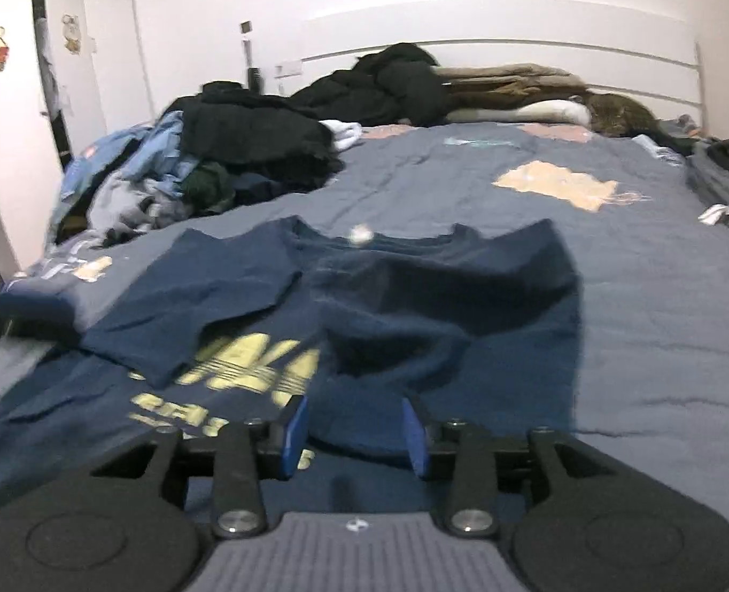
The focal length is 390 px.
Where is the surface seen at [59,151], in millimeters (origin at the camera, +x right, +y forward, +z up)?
(-1453, 1396, 712)

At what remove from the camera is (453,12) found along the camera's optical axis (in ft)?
4.094

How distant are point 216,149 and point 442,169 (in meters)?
0.397

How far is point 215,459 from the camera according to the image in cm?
7.4

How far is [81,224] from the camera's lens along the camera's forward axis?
609mm

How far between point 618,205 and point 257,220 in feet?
1.736

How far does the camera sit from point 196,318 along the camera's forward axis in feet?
0.943

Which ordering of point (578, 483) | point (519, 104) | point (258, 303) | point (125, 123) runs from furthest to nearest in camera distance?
point (125, 123), point (519, 104), point (258, 303), point (578, 483)

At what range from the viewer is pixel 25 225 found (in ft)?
4.470

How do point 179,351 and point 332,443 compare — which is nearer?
point 332,443

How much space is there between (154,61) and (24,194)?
3.728 feet

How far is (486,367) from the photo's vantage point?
0.217m

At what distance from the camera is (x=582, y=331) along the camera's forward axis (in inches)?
10.31

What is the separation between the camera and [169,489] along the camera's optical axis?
0.064 metres

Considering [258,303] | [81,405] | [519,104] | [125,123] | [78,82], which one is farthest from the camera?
[125,123]

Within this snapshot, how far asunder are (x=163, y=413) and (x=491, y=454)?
7.75 inches

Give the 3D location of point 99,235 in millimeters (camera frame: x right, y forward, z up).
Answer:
(-423, 531, 101)

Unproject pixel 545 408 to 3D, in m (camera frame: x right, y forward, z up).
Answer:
(0.098, 0.192, -0.059)

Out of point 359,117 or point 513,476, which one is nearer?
point 513,476

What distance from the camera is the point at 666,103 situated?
1092 millimetres

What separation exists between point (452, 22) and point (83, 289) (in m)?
1.549

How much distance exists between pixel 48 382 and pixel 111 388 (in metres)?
0.069
